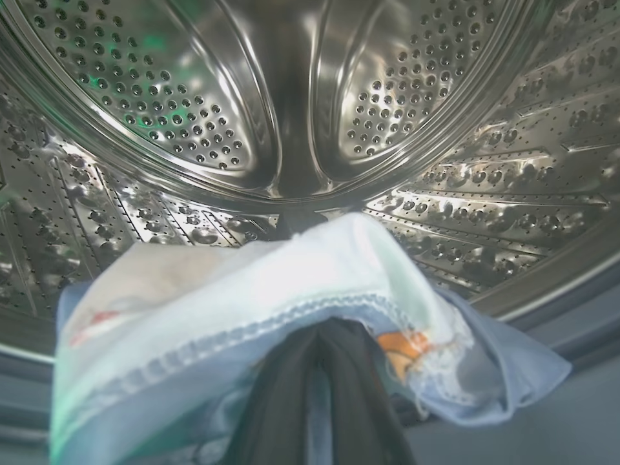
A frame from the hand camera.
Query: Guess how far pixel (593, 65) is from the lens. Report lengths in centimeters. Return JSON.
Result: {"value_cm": 23.7}
